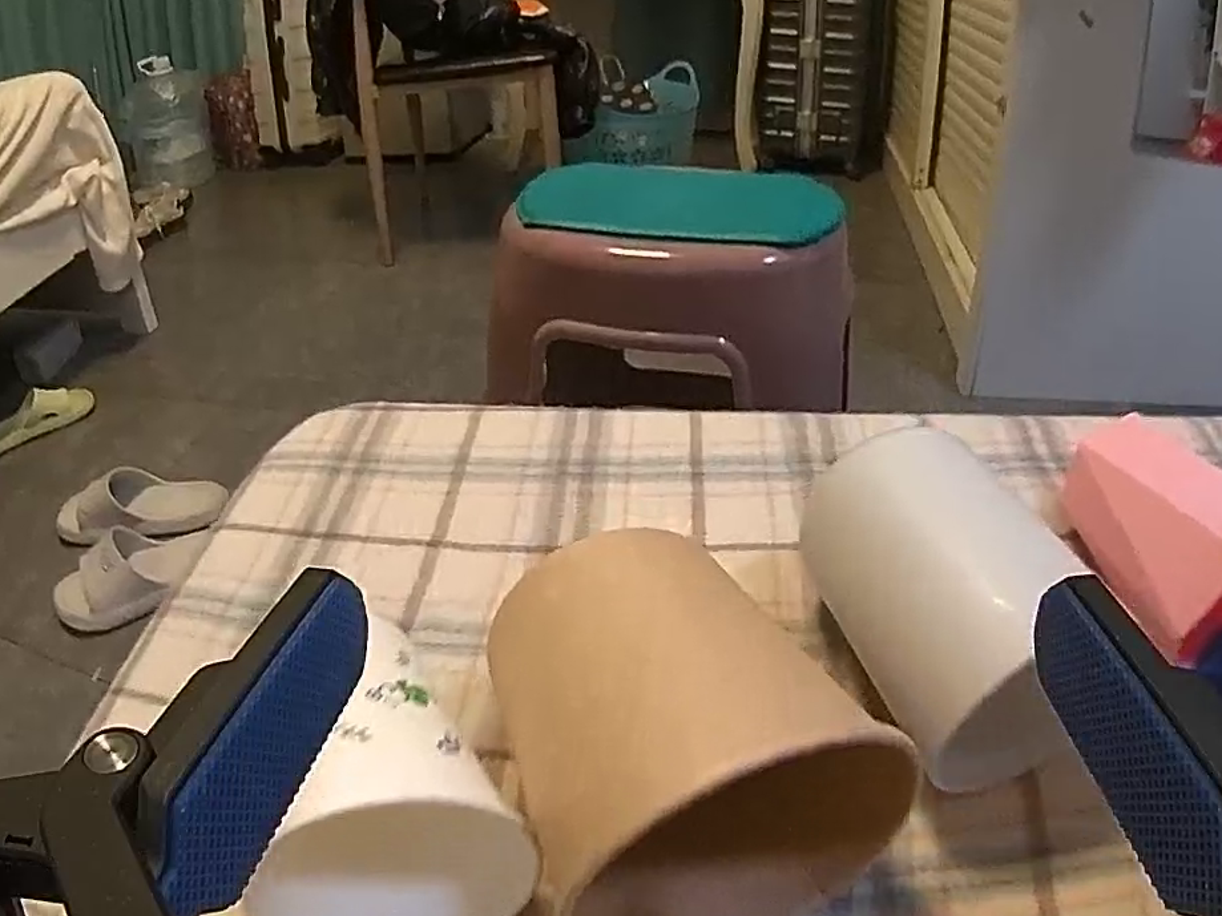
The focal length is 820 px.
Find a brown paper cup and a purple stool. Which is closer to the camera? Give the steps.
Brown paper cup: at (762, 819), depth ~ 19.3 cm
Purple stool: at (725, 267), depth ~ 67.2 cm
Compare the depths: 19.3 < 67.2
Closer to the camera: brown paper cup
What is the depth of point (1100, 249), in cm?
115.3
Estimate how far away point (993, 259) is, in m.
1.18
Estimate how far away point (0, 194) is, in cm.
99.8
